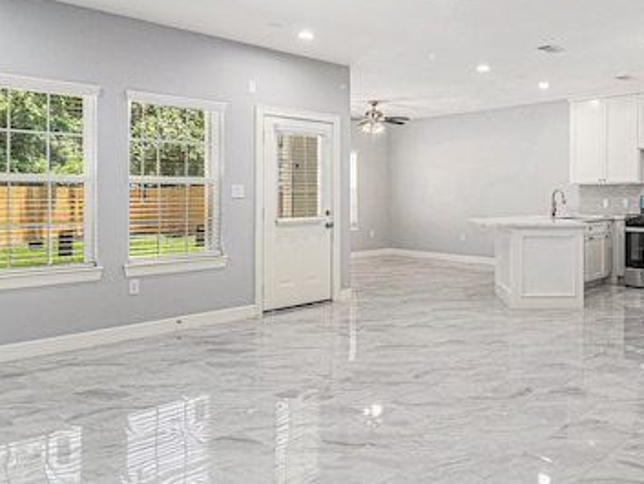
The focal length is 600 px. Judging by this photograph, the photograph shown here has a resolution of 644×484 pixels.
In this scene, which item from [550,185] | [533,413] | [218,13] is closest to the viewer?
[533,413]

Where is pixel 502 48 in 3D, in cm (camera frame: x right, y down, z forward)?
(187, -200, 591)

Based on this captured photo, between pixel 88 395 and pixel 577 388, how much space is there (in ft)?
10.0

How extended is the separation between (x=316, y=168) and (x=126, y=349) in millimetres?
2789

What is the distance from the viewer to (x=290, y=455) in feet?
9.73

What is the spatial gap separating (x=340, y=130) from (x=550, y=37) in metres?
2.53

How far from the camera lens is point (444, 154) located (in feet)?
35.3

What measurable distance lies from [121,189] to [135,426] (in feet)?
8.22

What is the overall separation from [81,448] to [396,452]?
1.54 m

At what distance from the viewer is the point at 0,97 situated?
15.7 feet

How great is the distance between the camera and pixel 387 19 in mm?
5042

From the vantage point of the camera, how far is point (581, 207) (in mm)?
8789

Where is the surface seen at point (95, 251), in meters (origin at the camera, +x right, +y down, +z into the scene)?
(-1.84, 0.05, 5.26)

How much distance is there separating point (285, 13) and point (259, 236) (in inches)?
88.9

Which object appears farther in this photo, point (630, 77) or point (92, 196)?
point (630, 77)

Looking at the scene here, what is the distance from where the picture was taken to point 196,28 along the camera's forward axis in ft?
18.1

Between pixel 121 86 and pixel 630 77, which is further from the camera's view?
pixel 630 77

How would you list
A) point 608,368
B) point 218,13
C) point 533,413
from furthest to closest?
point 218,13, point 608,368, point 533,413

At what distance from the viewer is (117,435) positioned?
3330 mm

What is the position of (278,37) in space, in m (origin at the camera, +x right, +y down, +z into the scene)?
(-0.41, -1.97, 5.73)

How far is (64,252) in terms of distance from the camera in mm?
5183

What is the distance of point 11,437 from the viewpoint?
3.37 metres

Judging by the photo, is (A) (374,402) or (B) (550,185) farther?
(B) (550,185)
